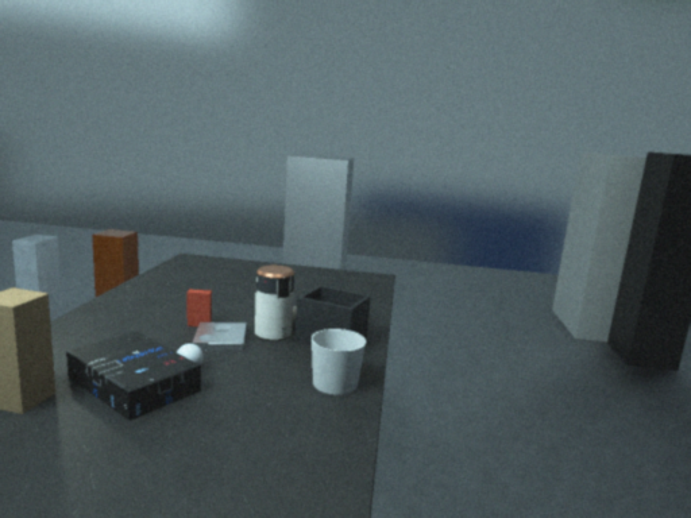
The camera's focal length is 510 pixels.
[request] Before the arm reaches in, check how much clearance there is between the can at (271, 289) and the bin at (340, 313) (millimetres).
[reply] 15
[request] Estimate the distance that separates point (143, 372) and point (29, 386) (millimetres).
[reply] 134
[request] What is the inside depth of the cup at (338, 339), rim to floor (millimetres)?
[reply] 66
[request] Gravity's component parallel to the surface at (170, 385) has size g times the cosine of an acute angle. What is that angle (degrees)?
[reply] 1
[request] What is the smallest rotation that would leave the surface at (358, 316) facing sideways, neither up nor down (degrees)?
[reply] 0
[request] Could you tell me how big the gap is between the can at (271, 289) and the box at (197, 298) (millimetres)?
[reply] 86
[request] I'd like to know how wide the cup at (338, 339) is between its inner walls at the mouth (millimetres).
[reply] 77
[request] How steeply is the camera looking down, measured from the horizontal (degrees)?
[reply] 14
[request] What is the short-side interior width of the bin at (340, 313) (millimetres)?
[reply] 74
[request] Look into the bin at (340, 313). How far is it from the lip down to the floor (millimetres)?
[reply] 76
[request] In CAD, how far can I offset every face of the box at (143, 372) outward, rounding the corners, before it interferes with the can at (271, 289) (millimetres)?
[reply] 182
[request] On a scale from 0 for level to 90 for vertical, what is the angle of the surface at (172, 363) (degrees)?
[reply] 0
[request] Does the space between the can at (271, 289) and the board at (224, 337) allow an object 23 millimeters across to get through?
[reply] no
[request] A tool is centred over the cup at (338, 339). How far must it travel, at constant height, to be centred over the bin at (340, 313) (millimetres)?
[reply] 162
